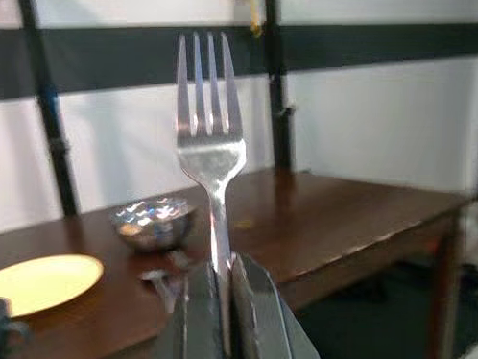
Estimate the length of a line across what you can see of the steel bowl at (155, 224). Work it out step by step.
True size ≈ 13.5 cm
Edge pixels: (116, 229), (193, 220)
Size in pixels = √((193 − 116)² + (229 − 220)²) = 78 px
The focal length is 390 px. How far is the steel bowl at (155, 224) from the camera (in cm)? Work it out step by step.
Depth = focal length × true size / size in pixels = 390 × 13.5 / 78 = 67.5 cm
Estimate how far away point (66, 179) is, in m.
0.961
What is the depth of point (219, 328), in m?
0.077
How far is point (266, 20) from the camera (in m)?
1.206
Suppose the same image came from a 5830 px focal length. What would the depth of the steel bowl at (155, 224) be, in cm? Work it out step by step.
Depth = focal length × true size / size in pixels = 5830 × 13.5 / 78 = 1009.0 cm
